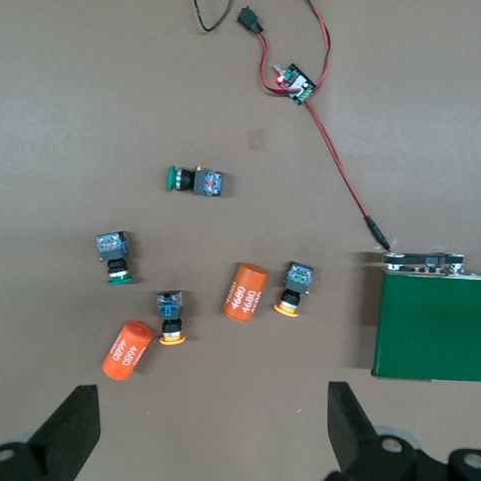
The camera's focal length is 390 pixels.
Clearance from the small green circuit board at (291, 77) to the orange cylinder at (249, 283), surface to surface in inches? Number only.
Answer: 9.3
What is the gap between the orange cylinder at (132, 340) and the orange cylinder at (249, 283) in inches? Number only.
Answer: 4.8
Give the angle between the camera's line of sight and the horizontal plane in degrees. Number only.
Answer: 81
